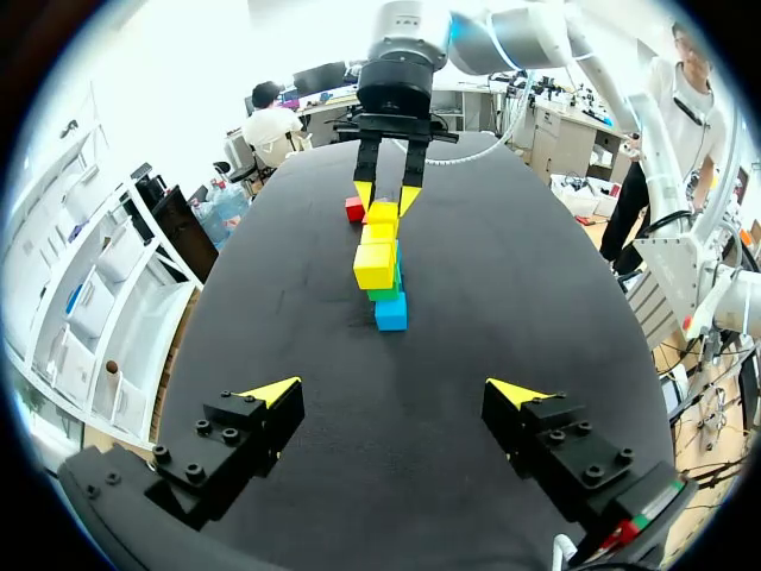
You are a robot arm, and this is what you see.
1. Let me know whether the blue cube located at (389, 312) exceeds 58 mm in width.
No.
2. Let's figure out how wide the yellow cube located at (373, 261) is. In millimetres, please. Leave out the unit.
34
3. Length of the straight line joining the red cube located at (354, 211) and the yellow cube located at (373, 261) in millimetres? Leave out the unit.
211
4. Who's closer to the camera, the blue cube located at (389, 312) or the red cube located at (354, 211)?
blue cube
